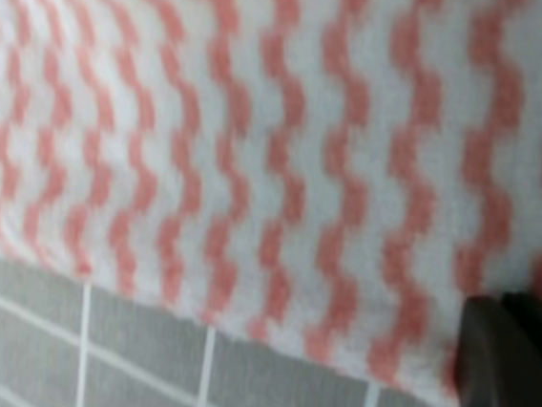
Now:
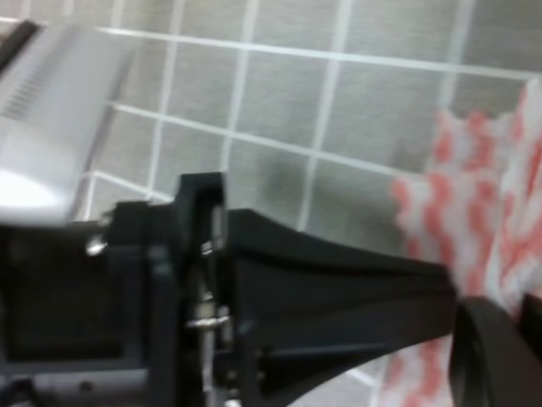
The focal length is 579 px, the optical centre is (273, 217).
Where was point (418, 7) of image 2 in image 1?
out of view
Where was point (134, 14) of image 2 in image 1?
out of view
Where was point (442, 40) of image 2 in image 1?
out of view
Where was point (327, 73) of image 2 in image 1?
out of view
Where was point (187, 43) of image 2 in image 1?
out of view
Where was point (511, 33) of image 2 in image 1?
out of view
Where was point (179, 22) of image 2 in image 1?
out of view
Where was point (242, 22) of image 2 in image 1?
out of view
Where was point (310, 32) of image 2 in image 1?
out of view
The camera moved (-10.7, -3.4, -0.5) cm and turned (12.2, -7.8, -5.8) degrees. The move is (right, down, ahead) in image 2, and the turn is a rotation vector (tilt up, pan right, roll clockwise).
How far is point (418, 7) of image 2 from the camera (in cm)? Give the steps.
In image 1: out of view, so can't triangulate
Depth by eye ≈ 20.6 cm
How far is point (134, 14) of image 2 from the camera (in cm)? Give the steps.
In image 1: out of view, so can't triangulate
Depth by eye ≈ 30.4 cm
